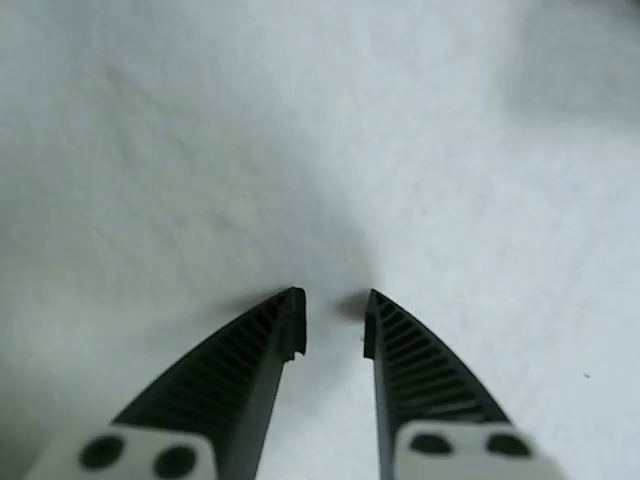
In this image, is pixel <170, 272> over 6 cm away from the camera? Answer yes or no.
yes
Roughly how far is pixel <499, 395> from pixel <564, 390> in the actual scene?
about 1.9 cm
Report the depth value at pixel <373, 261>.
about 12.1 cm
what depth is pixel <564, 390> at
about 13.4 cm
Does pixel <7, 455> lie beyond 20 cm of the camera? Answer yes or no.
no
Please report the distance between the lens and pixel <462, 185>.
about 11.8 cm
